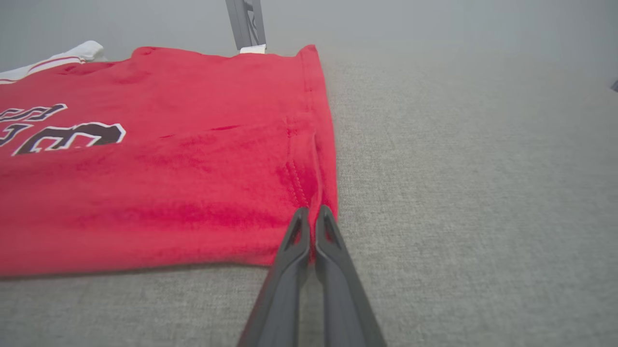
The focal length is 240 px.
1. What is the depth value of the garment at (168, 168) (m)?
Close to 0.125 m.
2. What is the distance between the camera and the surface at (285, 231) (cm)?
It's roughly 10.3 cm from the lens.
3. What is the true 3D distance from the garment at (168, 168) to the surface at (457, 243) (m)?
They're about 0.147 m apart.
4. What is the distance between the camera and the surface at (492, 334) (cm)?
I'd estimate 8.5 cm.
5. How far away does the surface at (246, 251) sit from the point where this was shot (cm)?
9.9 cm from the camera.
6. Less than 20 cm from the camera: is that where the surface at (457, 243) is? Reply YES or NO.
YES
